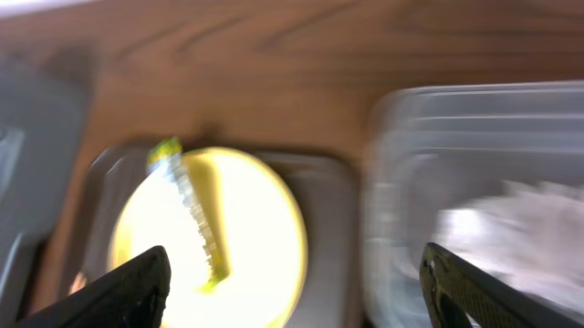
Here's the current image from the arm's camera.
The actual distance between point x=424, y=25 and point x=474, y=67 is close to 6.0 cm.
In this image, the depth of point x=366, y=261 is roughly 24.0 cm.
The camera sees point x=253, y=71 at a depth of 31.4 cm.
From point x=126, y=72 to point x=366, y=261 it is 34.7 cm.
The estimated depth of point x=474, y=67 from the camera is 25.7 cm.
